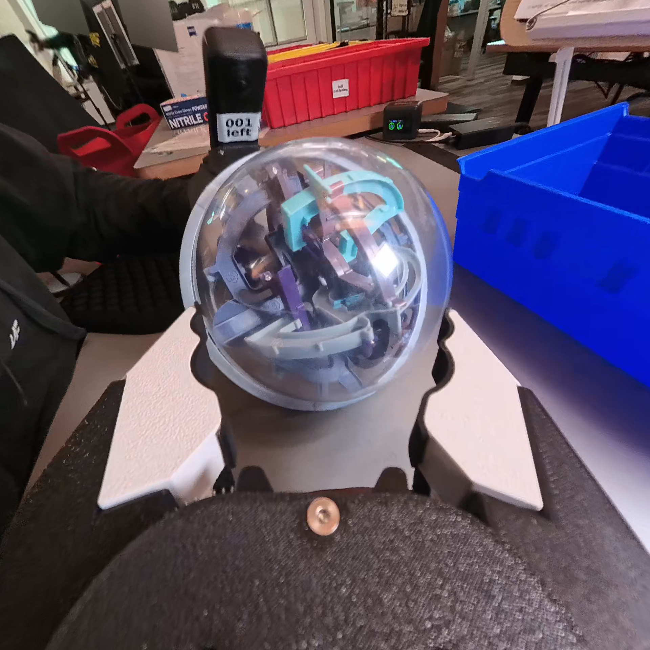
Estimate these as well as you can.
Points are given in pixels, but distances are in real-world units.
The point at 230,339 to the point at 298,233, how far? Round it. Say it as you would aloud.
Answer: Two inches
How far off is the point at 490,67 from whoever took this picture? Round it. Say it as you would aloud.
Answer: One hundred eighty-six inches
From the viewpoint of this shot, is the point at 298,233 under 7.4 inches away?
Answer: Yep
